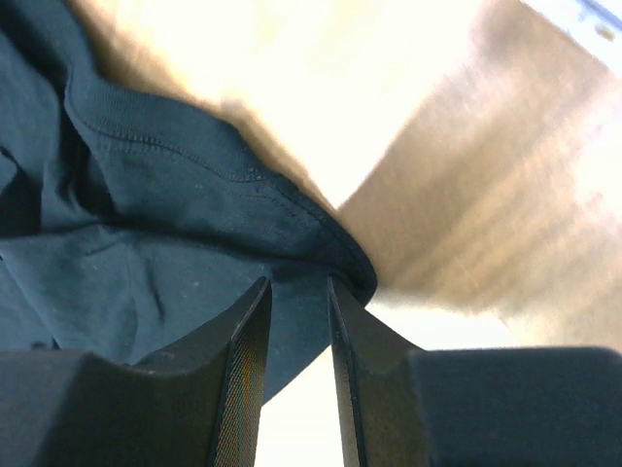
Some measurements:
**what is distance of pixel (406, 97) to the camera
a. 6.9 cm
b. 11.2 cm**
b

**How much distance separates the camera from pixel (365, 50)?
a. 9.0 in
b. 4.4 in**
b

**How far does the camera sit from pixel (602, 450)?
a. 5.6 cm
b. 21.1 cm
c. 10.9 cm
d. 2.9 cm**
d

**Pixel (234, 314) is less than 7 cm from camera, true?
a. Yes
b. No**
b

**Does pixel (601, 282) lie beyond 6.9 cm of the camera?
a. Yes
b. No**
a

